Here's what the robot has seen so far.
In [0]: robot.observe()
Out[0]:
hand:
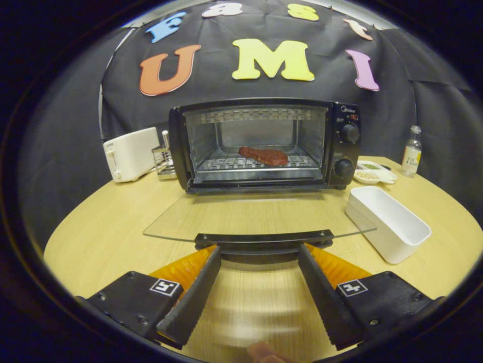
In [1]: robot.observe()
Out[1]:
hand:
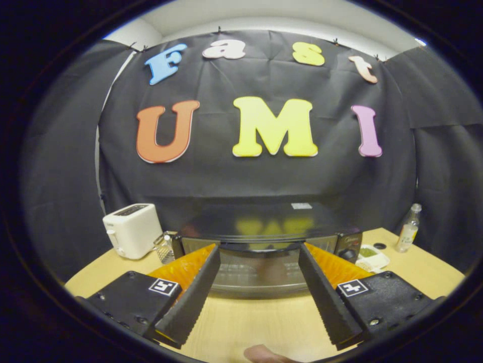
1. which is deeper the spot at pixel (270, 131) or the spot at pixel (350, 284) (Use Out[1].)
The spot at pixel (270, 131)
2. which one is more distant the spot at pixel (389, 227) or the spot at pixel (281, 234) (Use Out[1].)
The spot at pixel (389, 227)
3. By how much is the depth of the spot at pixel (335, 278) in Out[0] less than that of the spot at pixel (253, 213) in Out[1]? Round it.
0.30 m
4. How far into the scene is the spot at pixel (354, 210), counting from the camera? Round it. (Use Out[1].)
Approximately 0.61 m
